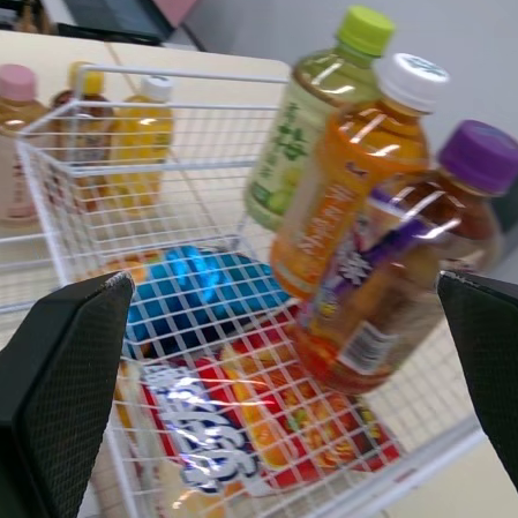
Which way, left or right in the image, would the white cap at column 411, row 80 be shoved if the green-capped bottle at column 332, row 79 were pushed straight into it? right
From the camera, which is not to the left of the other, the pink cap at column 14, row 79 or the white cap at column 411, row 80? the white cap
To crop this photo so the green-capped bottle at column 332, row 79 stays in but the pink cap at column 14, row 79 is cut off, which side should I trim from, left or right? left
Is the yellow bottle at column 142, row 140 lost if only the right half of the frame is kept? yes
